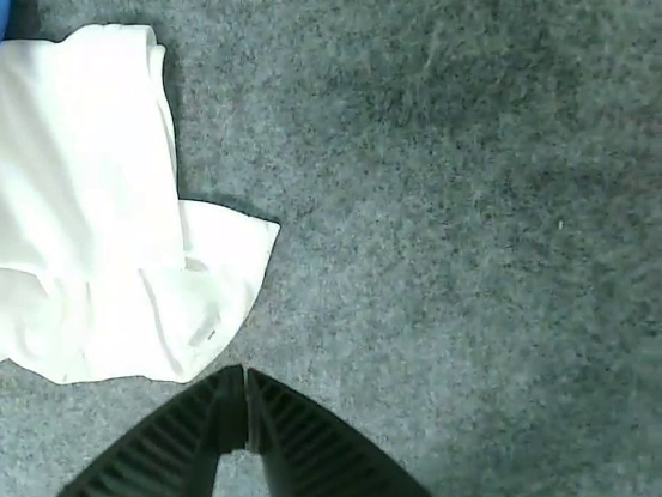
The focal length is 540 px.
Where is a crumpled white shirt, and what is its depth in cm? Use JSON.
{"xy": [41, 240], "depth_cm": 19.6}
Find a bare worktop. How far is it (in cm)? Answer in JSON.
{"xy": [471, 240], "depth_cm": 21.7}
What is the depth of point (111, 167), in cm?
20.5
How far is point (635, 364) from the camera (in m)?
0.227
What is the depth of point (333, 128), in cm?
20.9
